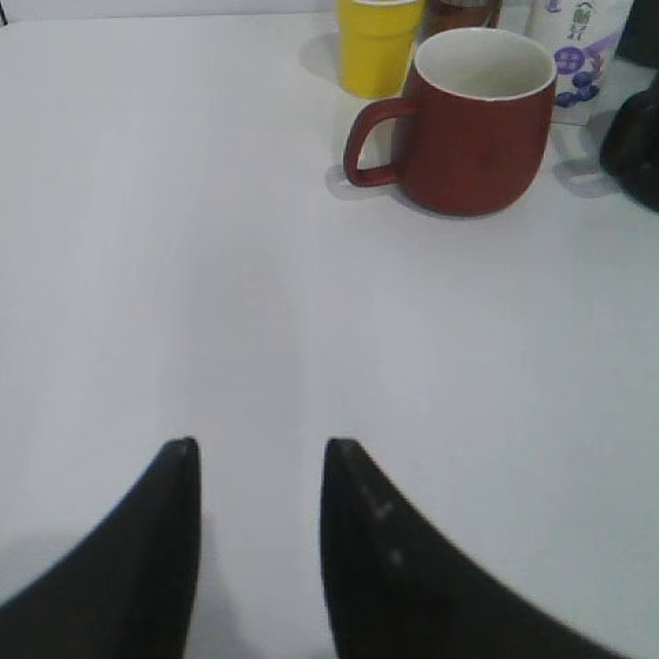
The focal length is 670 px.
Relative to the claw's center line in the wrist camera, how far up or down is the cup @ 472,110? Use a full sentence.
Looking through the wrist camera, the vertical separation between the gripper's forward line and the cup @ 472,110 is 1.6 inches up.

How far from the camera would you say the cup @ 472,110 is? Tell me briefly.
From the lens, the cup @ 472,110 is about 14.4 inches away.

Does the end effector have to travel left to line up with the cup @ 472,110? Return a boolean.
False

